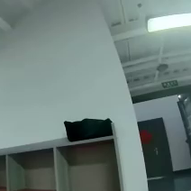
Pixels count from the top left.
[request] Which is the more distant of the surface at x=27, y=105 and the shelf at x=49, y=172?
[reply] Measured from the camera, the farther of the surface at x=27, y=105 and the shelf at x=49, y=172 is the surface at x=27, y=105.
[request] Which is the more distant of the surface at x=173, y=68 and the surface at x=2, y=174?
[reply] Measured from the camera, the farther of the surface at x=173, y=68 and the surface at x=2, y=174 is the surface at x=173, y=68.
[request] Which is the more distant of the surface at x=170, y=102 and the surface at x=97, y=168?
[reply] Measured from the camera, the farther of the surface at x=170, y=102 and the surface at x=97, y=168 is the surface at x=170, y=102.
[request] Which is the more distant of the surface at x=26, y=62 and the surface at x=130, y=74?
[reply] Measured from the camera, the farther of the surface at x=26, y=62 and the surface at x=130, y=74 is the surface at x=130, y=74.
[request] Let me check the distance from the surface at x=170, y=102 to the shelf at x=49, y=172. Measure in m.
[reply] The distance of the surface at x=170, y=102 from the shelf at x=49, y=172 is about 3.961 metres.
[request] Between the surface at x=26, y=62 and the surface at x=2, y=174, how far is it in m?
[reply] Measured in 3D, the distance from the surface at x=2, y=174 to the surface at x=26, y=62 is 0.875 metres.
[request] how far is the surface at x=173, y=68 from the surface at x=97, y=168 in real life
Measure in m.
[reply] A string stretched from the surface at x=97, y=168 to the surface at x=173, y=68 would measure 3.085 metres.
